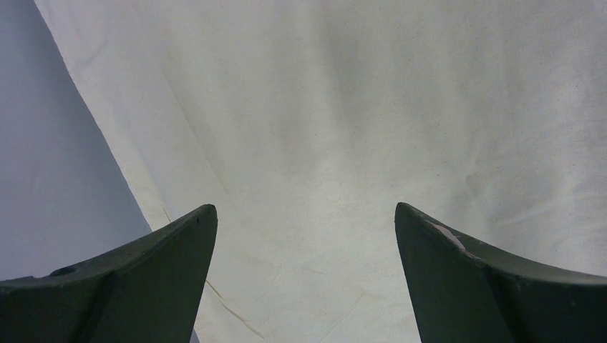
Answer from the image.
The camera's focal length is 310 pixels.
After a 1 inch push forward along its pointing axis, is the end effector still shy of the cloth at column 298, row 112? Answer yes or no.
Yes.

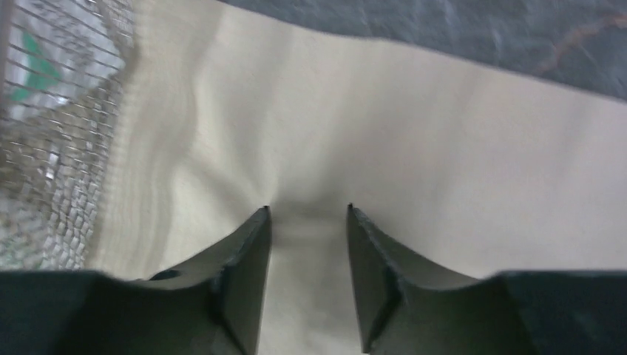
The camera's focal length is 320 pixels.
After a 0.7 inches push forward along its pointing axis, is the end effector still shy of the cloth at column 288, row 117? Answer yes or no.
Yes.

